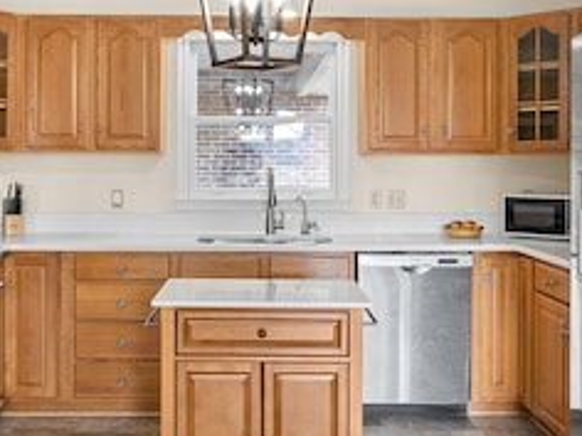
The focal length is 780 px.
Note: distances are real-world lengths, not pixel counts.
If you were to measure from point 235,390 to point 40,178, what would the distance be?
8.57 feet

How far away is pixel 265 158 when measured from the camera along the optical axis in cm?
478

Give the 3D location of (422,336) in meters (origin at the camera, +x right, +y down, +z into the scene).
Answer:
(0.70, 0.62, 4.26)

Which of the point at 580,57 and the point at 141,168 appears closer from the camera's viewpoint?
the point at 580,57

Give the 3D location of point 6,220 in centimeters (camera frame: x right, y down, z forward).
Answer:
(-165, 1, 451)

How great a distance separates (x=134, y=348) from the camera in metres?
4.22

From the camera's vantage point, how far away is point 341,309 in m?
2.60

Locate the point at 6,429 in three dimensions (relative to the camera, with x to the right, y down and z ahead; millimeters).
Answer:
(-1460, 1074, 4060)

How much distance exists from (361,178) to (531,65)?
3.91ft

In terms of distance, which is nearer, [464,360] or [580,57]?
[580,57]

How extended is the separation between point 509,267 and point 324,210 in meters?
1.15

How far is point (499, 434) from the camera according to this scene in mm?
4069

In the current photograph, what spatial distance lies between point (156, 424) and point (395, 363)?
51.2 inches

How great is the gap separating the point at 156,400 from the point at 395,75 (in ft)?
7.44

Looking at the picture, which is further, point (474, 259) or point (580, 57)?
point (474, 259)

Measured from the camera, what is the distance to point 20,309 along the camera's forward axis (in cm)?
420

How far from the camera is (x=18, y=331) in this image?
4207 millimetres

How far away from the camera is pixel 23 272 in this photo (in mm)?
4181

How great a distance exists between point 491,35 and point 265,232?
1.77 meters

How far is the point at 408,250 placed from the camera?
4.21 metres

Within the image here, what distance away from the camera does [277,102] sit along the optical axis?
15.5 feet
